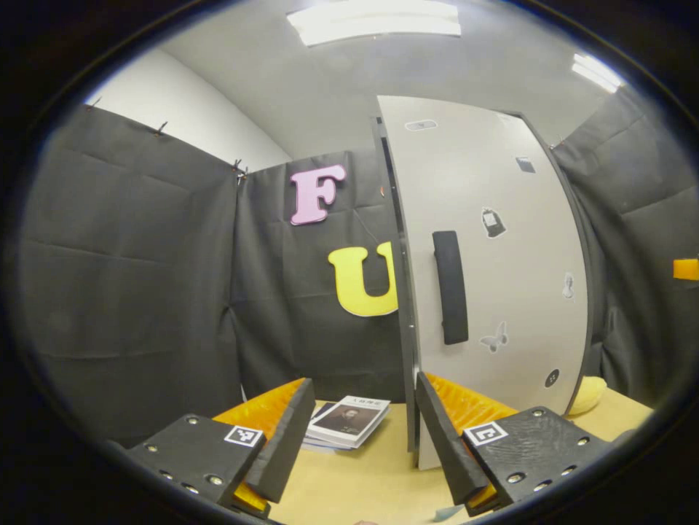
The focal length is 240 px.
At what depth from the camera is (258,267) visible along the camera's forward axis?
1.053 meters

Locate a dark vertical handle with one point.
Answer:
(450,287)

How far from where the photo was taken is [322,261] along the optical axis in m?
1.027

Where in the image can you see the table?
(364,481)

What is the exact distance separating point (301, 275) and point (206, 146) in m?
1.425

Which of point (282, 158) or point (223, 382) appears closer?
point (223, 382)

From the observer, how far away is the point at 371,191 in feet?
3.509

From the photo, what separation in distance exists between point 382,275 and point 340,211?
403mm

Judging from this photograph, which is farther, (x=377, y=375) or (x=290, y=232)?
(x=290, y=232)

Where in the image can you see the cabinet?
[408,292]

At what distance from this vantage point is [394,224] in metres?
0.400

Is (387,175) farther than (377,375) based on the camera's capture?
No

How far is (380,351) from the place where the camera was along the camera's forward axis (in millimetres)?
901

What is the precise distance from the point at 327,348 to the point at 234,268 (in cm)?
62.8

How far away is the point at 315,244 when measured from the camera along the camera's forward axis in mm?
1058

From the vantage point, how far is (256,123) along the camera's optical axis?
2.011 metres

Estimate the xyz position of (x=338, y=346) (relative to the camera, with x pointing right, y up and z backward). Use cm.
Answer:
(-5.1, -40.7, -93.4)

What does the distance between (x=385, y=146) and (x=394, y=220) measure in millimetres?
207

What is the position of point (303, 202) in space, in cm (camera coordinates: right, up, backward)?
(-23.3, 34.5, -112.9)

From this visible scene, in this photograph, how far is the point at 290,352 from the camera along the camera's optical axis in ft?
3.193
